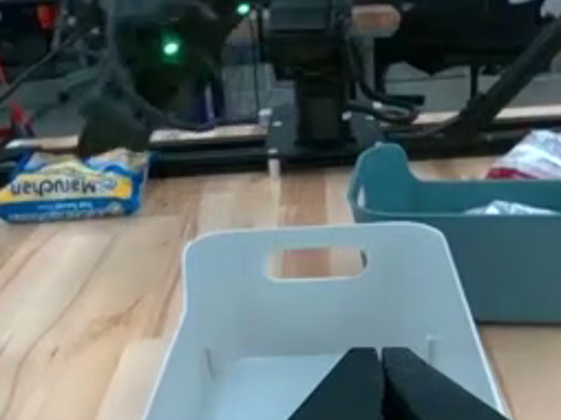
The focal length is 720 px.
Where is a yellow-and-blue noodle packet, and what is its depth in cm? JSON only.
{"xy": [65, 186], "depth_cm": 65.4}
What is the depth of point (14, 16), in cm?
450.8
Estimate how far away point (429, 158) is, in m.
0.764
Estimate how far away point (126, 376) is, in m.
0.424
